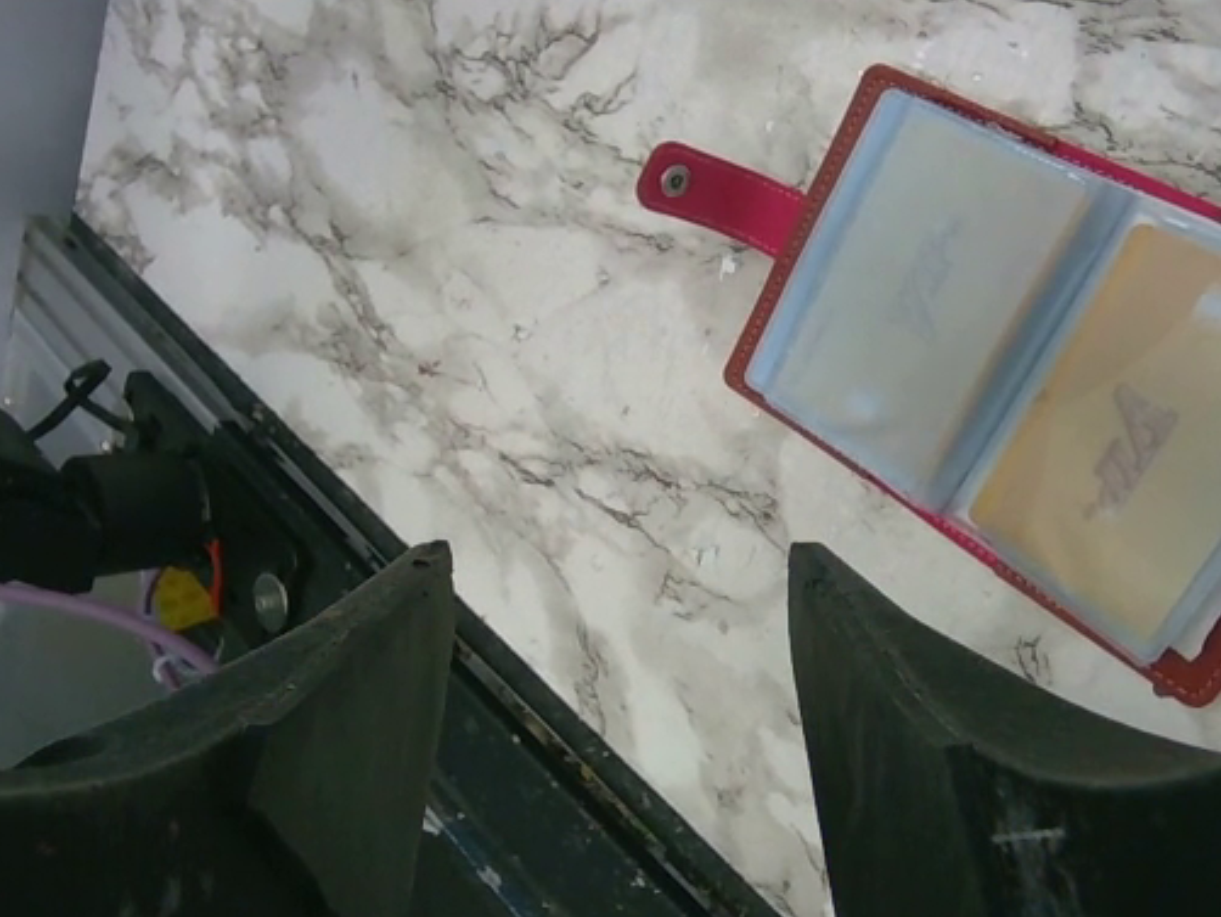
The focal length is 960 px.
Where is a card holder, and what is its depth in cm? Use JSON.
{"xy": [1146, 400], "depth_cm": 22.2}
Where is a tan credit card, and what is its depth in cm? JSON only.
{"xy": [1195, 363], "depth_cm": 21.5}
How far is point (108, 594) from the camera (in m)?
0.582
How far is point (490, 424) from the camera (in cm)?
38.1
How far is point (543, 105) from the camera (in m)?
0.353
